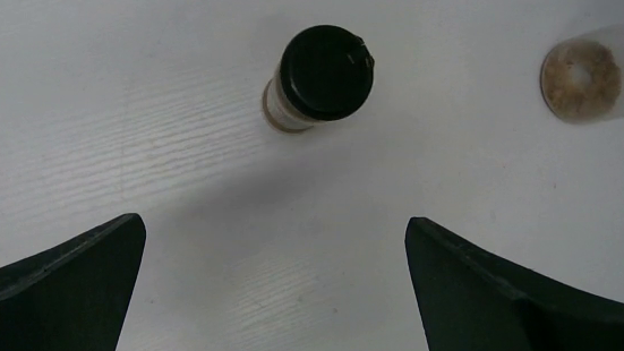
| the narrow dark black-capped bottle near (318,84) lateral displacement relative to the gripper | right 1.7 cm |
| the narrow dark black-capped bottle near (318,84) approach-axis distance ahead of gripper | 6.0 cm |
